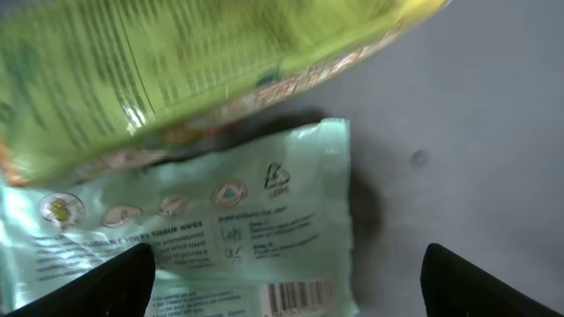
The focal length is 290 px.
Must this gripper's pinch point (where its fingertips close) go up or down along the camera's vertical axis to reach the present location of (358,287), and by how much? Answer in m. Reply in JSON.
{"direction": "down", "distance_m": 0.021}

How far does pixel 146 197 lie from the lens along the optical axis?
0.099m

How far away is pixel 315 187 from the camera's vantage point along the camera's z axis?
10.7 centimetres

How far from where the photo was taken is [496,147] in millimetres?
113

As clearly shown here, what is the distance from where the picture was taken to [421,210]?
11.7cm

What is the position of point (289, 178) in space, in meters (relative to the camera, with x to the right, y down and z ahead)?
(0.002, 0.007, 0.104)

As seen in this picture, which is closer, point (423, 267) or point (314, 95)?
point (423, 267)

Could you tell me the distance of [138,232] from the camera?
0.099m

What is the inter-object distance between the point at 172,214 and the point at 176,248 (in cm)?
1.2

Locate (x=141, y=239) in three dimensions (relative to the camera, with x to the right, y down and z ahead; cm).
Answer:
(-4.9, 2.8, 9.9)

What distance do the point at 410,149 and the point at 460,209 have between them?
0.109 ft

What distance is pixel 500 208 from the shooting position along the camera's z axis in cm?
11.6

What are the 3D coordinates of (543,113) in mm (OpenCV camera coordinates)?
(101, -18, 110)

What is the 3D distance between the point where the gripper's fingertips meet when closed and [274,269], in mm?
15

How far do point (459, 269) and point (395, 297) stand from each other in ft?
0.193

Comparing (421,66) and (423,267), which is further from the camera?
(421,66)

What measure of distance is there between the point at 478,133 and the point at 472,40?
0.117 feet

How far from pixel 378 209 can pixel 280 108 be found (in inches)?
2.24

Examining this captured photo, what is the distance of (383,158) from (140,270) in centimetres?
9.5

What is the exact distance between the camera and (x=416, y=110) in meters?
0.111

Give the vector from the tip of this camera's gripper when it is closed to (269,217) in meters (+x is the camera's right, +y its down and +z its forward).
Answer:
(-0.004, -0.013, 0.009)

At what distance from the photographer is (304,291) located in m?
0.109

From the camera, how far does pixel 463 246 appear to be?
0.119m

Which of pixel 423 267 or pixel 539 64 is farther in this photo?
pixel 539 64

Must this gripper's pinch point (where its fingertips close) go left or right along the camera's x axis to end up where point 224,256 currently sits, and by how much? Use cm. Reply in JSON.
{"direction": "left", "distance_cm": 2.0}
